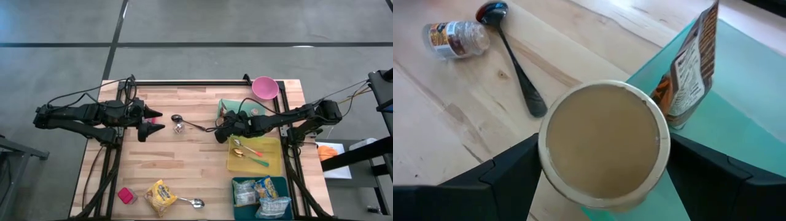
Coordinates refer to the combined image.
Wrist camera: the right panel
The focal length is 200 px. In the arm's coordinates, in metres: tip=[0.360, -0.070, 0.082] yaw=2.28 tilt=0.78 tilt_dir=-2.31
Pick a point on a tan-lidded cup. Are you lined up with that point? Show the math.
Tan-lidded cup: pixel (603, 144)
Spot straight below the gripper: (608, 143)
Gap right in the picture ≈ -0.001 m
Gap up in the picture ≈ -0.004 m
Picture right, in the arm's axes = (cos(yaw), sin(yaw)) = (cos(2.28), sin(2.28)) = (-0.651, 0.759)
Picture up, in the arm's axes = (-sin(yaw), cos(yaw)) = (-0.759, -0.651)
Move = gap right · picture right + gap up · picture up = -0.001 · (-0.651, 0.759) + (-0.004) · (-0.759, -0.651) = (0.004, 0.002) m
Goal = tip + move = (0.360, -0.070) + (0.004, 0.002) = (0.364, -0.068) m
Length of the move = √(0.004² + 0.002²) = 0.004 m
Lined up (within 0.02 m)? 0.004 < 0.02, so yes
